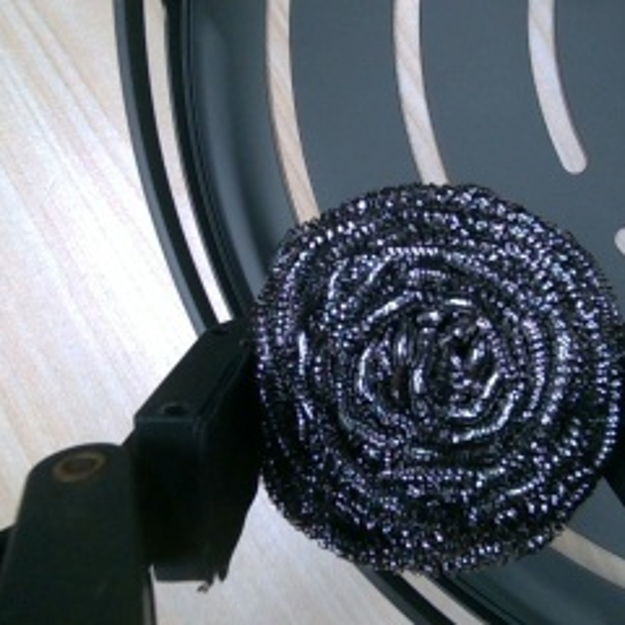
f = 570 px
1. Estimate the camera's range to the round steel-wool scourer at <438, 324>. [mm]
The round steel-wool scourer at <438, 324> sits about 73 millimeters away.
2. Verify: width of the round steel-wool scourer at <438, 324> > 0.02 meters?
Yes.
